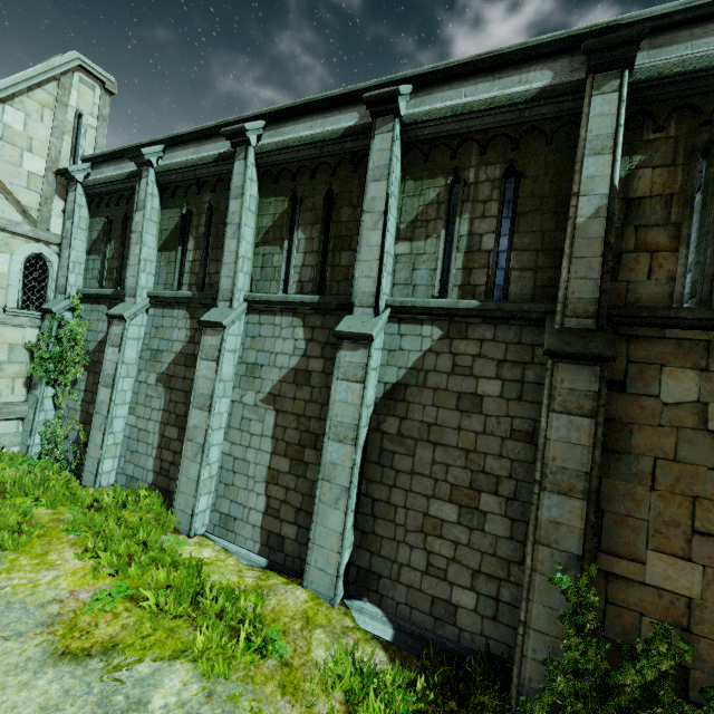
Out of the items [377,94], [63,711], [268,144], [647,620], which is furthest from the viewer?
[268,144]

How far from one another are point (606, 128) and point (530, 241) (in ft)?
5.95

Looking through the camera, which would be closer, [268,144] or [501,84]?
[501,84]

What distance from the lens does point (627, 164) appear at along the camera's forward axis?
5602 mm

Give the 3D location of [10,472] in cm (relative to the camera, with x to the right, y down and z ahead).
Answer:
(-873, 291, 900)

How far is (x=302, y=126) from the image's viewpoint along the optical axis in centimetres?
822

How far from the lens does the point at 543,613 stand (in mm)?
5008

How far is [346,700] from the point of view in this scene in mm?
4801

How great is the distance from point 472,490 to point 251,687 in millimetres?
4117

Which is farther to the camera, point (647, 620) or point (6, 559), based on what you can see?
point (6, 559)

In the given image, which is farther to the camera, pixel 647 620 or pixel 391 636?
pixel 391 636

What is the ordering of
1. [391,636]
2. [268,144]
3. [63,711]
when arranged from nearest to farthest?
[63,711] < [391,636] < [268,144]

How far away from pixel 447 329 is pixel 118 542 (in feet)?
24.2

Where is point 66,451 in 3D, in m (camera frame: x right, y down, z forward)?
(-9.04, 2.93, 11.10)

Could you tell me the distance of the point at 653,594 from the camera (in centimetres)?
491

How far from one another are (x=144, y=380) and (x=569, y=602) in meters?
10.6

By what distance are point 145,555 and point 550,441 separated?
7.41 metres

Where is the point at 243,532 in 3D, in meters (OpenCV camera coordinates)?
(-2.50, 3.88, 7.89)

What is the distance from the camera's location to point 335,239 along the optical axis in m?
7.81

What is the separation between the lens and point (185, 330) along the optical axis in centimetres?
958

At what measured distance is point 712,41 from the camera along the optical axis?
5137 millimetres

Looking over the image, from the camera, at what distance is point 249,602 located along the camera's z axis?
18.4ft

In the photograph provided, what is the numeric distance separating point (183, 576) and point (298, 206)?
7.68m
